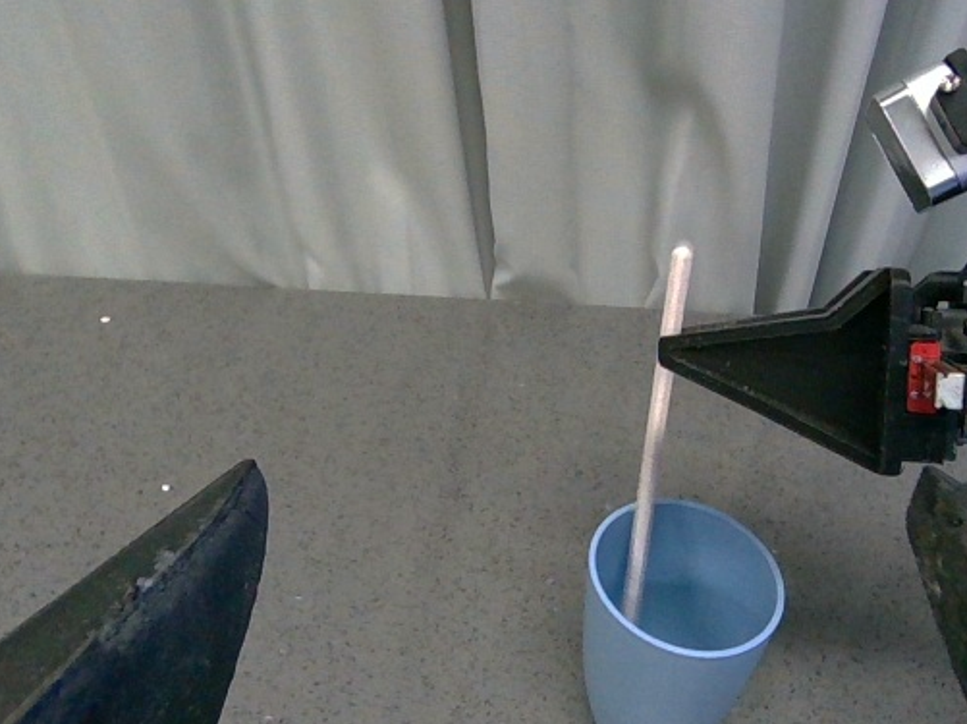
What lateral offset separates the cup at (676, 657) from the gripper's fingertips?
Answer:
right 5.0 cm
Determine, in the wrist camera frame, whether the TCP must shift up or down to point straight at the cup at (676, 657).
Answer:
down
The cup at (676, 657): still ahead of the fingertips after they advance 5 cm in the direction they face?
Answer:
yep
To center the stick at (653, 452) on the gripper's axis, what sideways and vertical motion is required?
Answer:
right 4.6 cm; down 12.4 cm
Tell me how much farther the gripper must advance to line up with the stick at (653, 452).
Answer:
~16.8 cm
